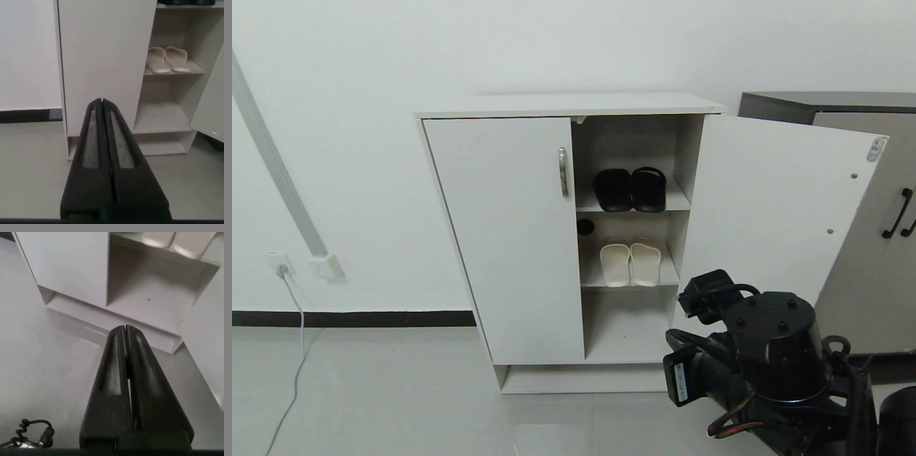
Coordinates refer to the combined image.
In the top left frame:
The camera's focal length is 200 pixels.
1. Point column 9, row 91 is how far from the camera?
1010 mm
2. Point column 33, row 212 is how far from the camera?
730 mm
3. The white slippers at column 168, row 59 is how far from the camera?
911 mm
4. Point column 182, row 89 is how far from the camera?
1049 mm
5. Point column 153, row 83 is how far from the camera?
1136 mm
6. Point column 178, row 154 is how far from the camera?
1061 mm
